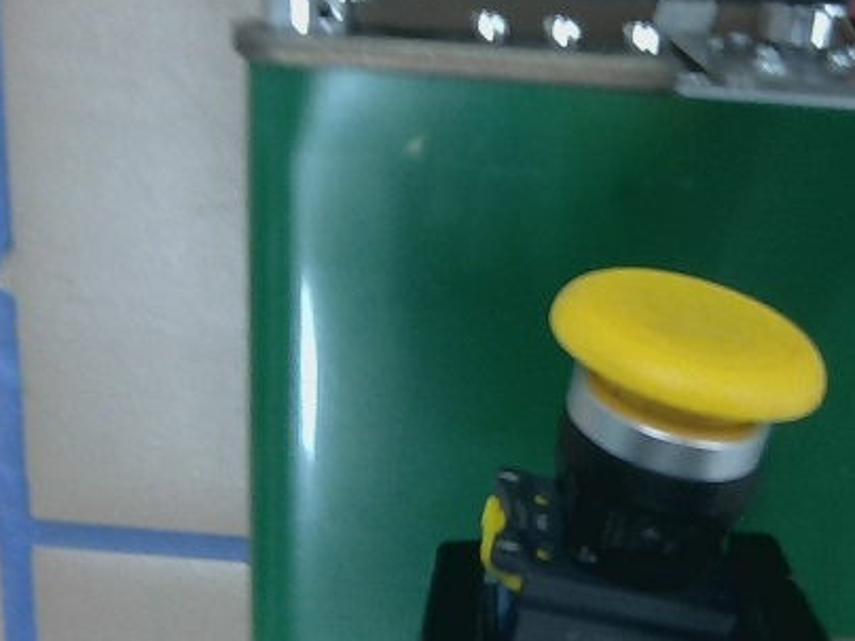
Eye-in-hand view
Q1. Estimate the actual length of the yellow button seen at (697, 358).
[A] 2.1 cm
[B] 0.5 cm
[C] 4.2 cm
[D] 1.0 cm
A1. C

